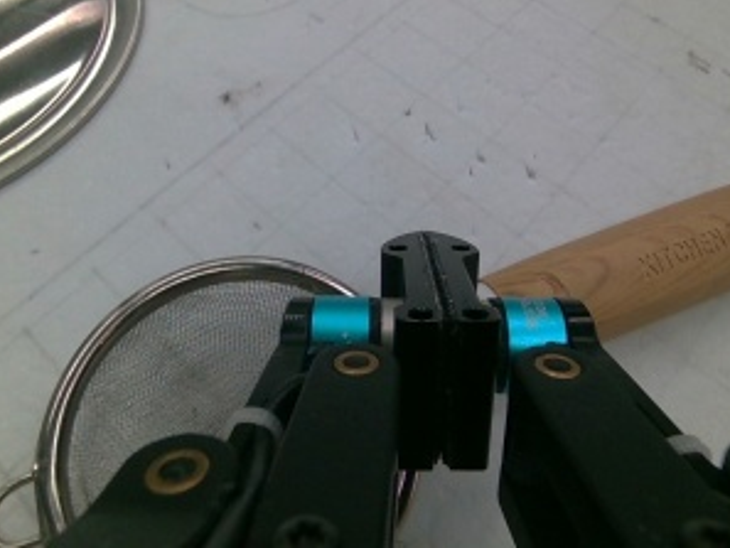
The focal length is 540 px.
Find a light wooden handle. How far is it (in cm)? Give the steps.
Location: (686, 242)
Opposite edges: (682, 202), (715, 292)
Apparent span = √((715 − 682)² + (292 − 202)²) = 96 px
Physical span ≈ 2.2 cm
Depth = focal length × physical span ÷ apparent span = 540 × 2.2 ÷ 96 = 12.4 cm
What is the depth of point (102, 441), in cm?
11.1
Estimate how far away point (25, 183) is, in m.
0.140
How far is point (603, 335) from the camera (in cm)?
11.9
